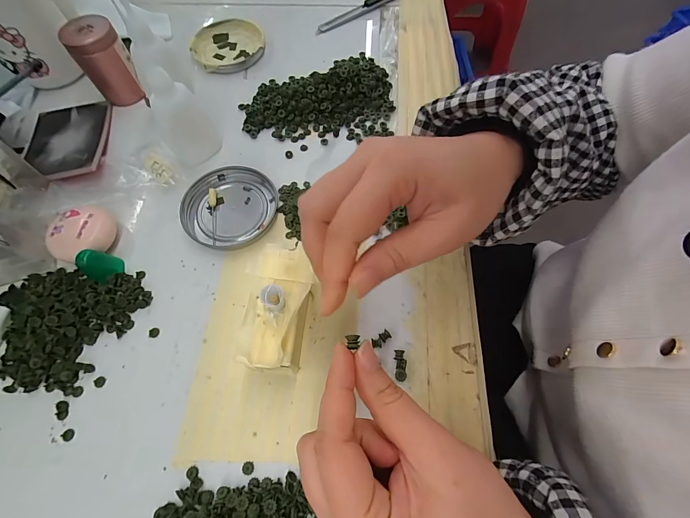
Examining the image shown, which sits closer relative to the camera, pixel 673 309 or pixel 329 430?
pixel 329 430

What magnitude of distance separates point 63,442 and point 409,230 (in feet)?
0.843

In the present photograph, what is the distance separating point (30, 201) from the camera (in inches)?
11.22

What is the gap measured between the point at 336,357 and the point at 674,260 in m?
0.190

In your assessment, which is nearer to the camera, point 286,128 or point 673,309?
point 673,309

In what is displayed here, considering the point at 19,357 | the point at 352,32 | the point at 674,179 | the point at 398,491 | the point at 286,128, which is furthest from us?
the point at 352,32

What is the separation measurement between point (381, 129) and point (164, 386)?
0.921 feet

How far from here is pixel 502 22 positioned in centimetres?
118.3

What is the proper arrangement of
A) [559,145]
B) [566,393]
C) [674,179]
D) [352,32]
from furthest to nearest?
[352,32] > [566,393] > [674,179] > [559,145]

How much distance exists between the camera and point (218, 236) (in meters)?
0.279

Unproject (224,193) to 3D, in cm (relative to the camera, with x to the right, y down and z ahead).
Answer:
(-10.6, -5.8, 29.7)

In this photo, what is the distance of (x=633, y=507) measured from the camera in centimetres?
18.4

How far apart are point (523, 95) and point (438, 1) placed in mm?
324

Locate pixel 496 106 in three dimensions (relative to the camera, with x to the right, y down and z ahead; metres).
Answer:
(0.083, -0.084, 0.186)

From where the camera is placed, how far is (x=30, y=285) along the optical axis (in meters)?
0.258

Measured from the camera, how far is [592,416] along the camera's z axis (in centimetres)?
21.0

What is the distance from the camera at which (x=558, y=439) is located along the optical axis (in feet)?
0.945

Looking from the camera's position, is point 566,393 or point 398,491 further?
point 566,393

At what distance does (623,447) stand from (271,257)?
236 millimetres

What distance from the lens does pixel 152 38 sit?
11.44 inches

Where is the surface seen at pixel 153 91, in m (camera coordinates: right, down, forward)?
(-0.146, -0.127, 0.256)

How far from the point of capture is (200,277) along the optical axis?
10.43 inches

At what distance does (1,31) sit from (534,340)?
1.841ft
